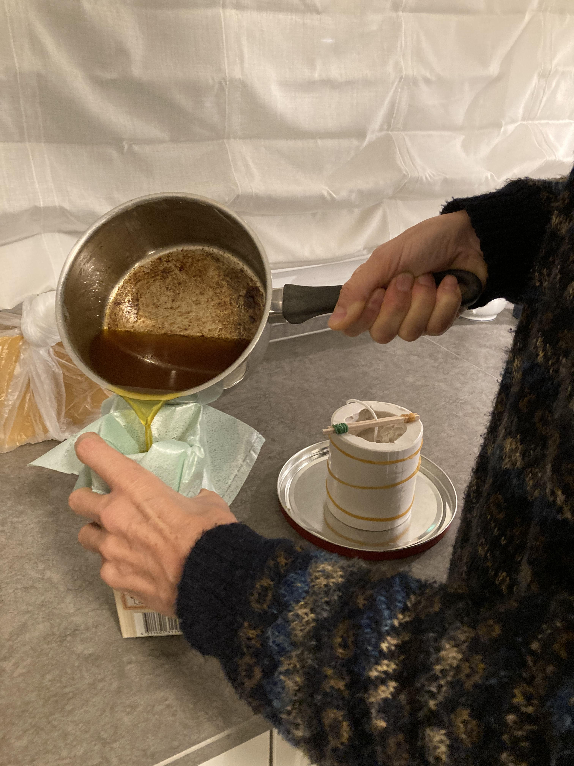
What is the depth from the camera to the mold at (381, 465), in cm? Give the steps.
Edges: (373, 400), (373, 531)
True size across the line of sight ≈ 11.8 cm
Size in the image = 531 − 400 = 131 px
Focal length ≈ 620 px
Depth = focal length × true size / size in the image = 620 × 11.8 / 131 = 55.8 cm
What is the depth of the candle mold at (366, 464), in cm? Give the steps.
Edges: (374, 401), (374, 531)
True size across the line of sight ≈ 11.8 cm
Size in the image = 531 − 401 = 130 px
Depth = focal length × true size / size in the image = 620 × 11.8 / 130 = 56.3 cm
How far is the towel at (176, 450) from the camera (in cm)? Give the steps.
Edges: (31, 461), (243, 483)
True size across the line of sight ≈ 15.2 cm
Size in the image = √((243 − 31)² + (483 − 461)²) = 213 px
Depth = focal length × true size / size in the image = 620 × 15.2 / 213 = 44.2 cm
